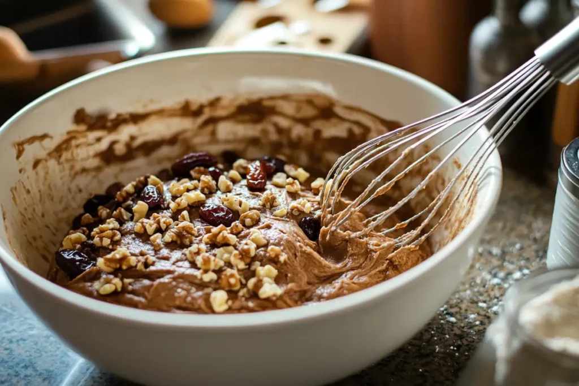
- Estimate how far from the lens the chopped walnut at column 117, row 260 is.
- Along the camera's viewing axis, the chopped walnut at column 117, row 260 is 17.4 in out.
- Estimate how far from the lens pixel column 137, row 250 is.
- Along the camera's viewing axis, pixel column 137, row 250 is 18.0 in out.
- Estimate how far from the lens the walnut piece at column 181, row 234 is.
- Along the camera's viewing axis, the walnut piece at column 181, row 234 is 18.1 in out.
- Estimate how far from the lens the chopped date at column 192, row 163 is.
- Along the camera's viewing axis, the chopped date at column 192, row 163 is 20.9 in out.
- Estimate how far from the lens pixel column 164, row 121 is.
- Along the camera's viewing axis, pixel column 164, row 121 is 22.2 in out.
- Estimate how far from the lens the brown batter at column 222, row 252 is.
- Along the camera's viewing axis, the brown batter at column 222, row 252 is 17.4 in out.
